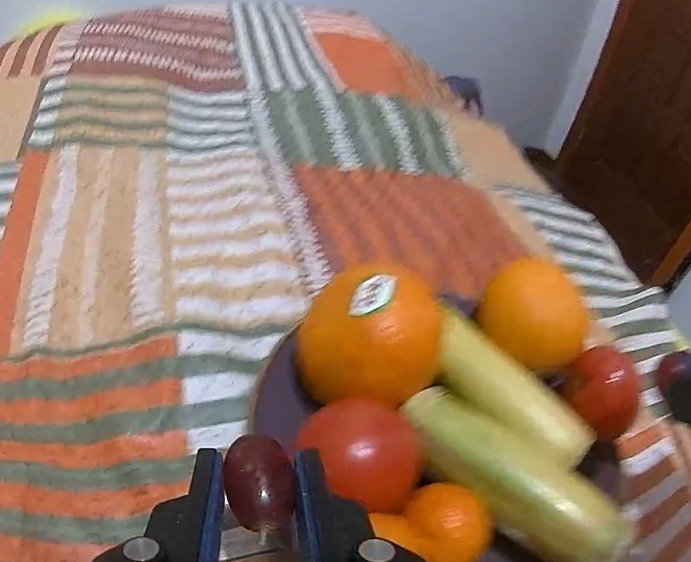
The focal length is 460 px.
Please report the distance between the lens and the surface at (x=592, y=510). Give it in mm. ~144mm
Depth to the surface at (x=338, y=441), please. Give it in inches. ~5.9in
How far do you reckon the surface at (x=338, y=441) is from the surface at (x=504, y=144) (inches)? ~19.7in
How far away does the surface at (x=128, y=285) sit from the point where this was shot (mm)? ~228mm
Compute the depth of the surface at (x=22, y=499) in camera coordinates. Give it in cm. ~13.3cm
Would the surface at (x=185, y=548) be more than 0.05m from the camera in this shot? yes
